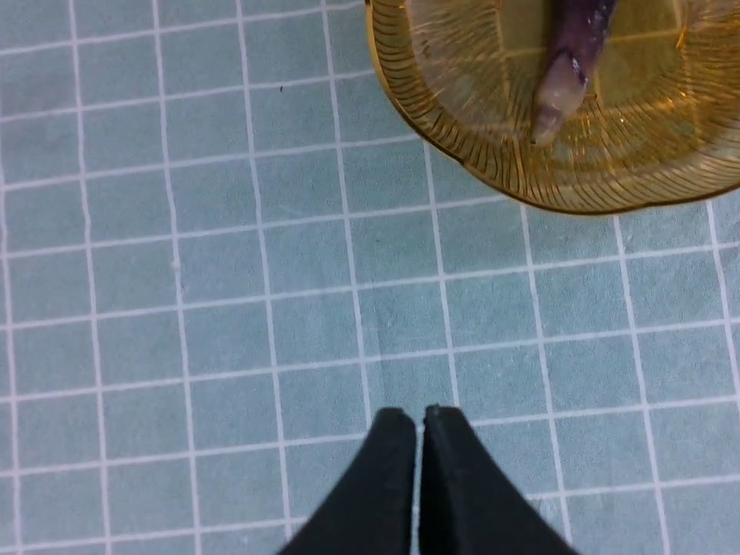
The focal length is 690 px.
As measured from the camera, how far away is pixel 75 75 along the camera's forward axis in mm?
406

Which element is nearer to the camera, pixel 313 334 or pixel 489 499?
pixel 489 499

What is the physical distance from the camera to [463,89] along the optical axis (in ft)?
1.248

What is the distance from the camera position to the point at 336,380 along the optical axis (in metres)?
0.372

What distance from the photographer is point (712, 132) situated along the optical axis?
36.1 centimetres

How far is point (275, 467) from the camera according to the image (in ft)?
1.218

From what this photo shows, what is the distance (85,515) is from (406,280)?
0.694ft

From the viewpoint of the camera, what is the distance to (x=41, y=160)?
40.3cm

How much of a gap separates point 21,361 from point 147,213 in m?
0.106

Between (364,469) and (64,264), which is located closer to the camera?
(364,469)

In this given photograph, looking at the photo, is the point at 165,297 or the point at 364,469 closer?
the point at 364,469

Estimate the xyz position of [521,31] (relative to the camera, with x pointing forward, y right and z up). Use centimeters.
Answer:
(38.2, 8.3, 13.5)

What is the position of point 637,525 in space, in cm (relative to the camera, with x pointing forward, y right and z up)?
(34.8, 13.6, -12.6)

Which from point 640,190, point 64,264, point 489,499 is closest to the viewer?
point 489,499

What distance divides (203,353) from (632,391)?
0.749 feet

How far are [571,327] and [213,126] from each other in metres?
0.225

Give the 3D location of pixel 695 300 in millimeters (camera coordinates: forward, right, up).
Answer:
(358, 170, -12)

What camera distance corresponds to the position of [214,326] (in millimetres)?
382

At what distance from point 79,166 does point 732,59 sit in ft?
1.185

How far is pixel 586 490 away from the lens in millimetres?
353

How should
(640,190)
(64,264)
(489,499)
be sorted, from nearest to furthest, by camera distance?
(489,499), (640,190), (64,264)

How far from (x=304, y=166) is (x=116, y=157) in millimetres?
106

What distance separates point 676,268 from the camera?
36.1cm
